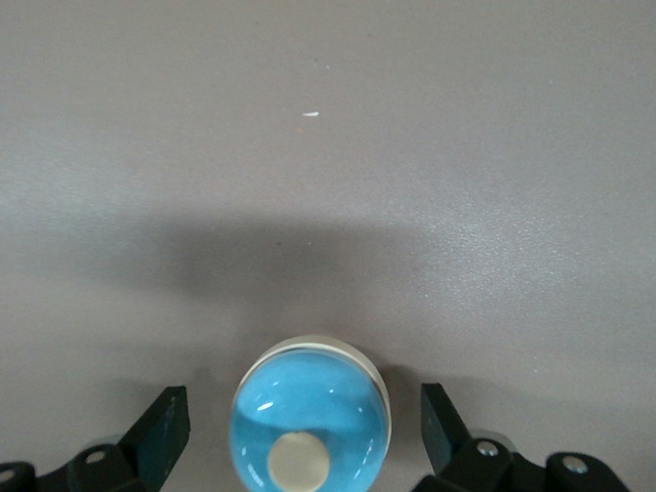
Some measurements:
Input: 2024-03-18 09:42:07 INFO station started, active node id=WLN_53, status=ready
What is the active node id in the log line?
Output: WLN_53
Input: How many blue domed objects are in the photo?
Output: There is one blue domed object.
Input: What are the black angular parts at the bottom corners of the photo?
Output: The gripper's fingers
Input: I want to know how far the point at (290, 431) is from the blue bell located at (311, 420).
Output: Roughly 8mm.
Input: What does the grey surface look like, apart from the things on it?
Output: It is mostly plain with a soft sheen, a shadow and a few tiny specks.
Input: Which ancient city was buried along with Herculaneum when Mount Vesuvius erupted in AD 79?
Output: Pompeii
